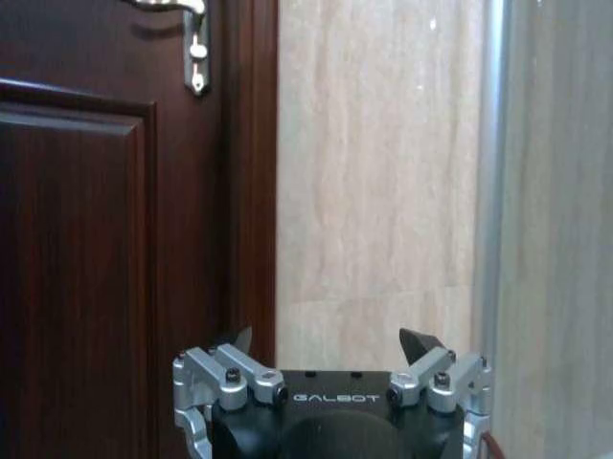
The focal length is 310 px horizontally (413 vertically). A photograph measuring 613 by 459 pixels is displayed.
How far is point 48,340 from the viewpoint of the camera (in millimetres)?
512

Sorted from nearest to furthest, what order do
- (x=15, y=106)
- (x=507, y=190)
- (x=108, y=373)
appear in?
1. (x=15, y=106)
2. (x=108, y=373)
3. (x=507, y=190)

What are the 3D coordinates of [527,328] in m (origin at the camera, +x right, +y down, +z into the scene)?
(0.523, 0.176, 0.743)

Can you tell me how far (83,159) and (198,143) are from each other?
0.183 m

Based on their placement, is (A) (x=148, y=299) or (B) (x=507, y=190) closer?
(A) (x=148, y=299)

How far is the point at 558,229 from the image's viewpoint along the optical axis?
30.21 inches

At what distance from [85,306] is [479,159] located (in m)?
0.827

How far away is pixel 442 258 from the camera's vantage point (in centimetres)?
69.4

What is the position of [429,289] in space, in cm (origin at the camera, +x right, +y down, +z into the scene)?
(26.4, 9.6, 68.5)

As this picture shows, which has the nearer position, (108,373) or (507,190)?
(108,373)

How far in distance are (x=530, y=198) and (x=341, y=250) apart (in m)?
0.492

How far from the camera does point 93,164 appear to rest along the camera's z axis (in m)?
0.519

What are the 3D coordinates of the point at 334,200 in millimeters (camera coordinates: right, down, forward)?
(46, -44, 583)

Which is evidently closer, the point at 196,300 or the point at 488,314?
the point at 196,300

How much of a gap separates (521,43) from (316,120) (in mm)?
495

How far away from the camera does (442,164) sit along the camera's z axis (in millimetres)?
680

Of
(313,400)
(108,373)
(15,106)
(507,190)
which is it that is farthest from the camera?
(507,190)

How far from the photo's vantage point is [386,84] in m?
0.614

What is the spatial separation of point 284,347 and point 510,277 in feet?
1.766

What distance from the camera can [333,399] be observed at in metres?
0.129

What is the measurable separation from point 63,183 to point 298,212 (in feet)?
1.264

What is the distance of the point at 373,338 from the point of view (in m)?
0.634

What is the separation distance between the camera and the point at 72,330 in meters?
0.524
